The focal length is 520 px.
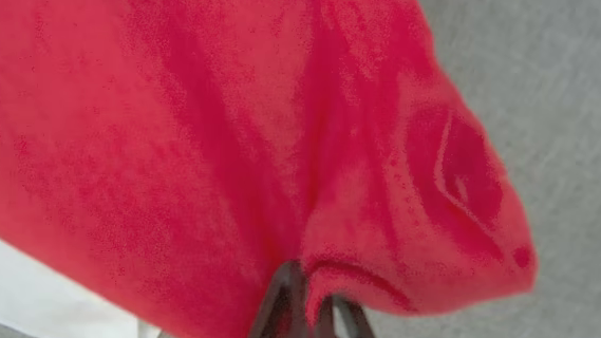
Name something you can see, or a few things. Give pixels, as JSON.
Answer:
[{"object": "garment", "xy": [157, 82]}]

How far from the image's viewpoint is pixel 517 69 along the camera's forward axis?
14.1 cm

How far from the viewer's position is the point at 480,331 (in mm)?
161

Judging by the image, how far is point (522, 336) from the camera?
161mm

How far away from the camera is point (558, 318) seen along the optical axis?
0.522 feet

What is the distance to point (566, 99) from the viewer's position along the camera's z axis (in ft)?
0.47

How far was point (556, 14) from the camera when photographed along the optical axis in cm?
13.8

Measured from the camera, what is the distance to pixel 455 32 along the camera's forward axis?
0.454 ft

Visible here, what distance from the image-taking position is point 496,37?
13.9 centimetres
